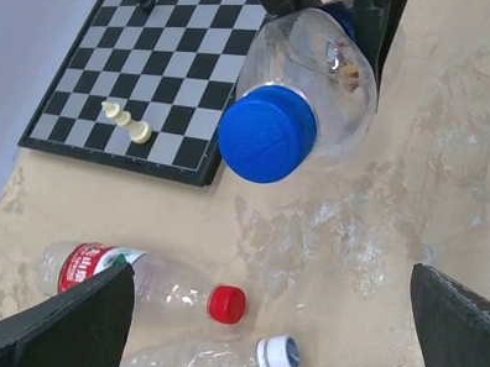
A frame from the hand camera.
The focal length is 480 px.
<question>Moving the bottle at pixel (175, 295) horizontally to reach the blue cap at pixel (269, 126): right or left?</question>
<answer>Right</answer>
<question>To place the blue cap at pixel (269, 126) at the bottle, would a person move it down or up in the picture?</question>
<answer>Down</answer>
<question>Assess: does a 0.02 meters forward motion of the gripper take the fingertips past the blue cap at pixel (269, 126)?</question>
<answer>No</answer>
<question>How does the bottle compare with the blue cap at pixel (269, 126) in distance from the camera? Answer closer or farther.</question>
<answer>Farther</answer>
